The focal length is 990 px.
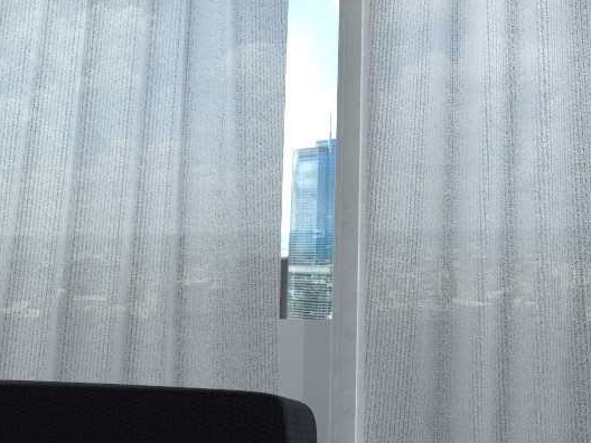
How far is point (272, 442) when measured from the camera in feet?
4.06

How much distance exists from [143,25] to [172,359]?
771 mm

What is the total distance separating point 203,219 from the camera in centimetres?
203

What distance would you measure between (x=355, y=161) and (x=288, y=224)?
196 mm

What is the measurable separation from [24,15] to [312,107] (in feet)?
2.40

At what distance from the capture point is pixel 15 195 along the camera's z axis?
2167mm

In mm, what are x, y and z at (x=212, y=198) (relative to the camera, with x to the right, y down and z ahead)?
(-175, -48, 2064)

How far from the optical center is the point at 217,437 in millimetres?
1254

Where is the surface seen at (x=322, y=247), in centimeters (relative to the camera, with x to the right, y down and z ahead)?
(6, 5, 208)

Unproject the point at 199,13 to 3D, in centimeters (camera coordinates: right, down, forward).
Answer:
(-21, -45, 212)

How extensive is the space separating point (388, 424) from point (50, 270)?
814 millimetres

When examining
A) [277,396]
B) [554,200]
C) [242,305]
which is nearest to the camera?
[277,396]

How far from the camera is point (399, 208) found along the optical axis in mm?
1914

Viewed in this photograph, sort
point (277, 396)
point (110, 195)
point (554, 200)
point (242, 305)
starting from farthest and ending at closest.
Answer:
point (110, 195) → point (242, 305) → point (554, 200) → point (277, 396)

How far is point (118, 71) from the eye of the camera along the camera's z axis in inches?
86.4

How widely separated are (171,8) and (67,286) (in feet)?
2.20

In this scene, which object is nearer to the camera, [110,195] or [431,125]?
[431,125]

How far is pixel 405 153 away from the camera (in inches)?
76.5

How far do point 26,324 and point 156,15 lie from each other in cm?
74

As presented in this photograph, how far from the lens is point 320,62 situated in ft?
7.17

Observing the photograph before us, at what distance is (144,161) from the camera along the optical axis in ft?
6.86

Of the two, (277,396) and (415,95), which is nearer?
(277,396)

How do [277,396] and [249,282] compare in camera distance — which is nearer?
[277,396]
